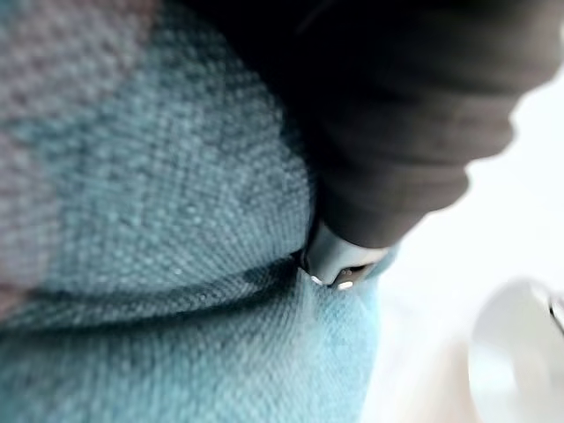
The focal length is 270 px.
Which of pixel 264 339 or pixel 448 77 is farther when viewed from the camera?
pixel 264 339

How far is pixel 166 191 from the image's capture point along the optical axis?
0.176 feet

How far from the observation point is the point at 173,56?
1.95 inches

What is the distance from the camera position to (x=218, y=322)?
2.51 inches

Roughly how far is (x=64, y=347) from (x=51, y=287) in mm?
11

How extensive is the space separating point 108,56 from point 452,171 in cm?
6.9

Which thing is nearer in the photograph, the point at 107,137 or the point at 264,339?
the point at 107,137

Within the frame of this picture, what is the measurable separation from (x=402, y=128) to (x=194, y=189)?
4.4 centimetres

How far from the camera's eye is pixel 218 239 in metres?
0.063

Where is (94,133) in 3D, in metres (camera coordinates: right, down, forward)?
(-0.034, -0.015, 0.046)

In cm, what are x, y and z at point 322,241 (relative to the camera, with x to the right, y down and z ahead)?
(0.9, 0.6, 7.4)

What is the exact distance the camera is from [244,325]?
6.7 cm

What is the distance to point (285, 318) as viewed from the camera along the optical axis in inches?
2.90

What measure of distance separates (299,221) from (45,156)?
0.172 ft

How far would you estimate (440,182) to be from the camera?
6.0 centimetres

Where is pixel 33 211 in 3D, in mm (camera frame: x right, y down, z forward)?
(-44, -1, 45)

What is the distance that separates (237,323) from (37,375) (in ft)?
0.120

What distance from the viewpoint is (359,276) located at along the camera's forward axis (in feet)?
0.272

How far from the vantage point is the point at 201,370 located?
57 mm
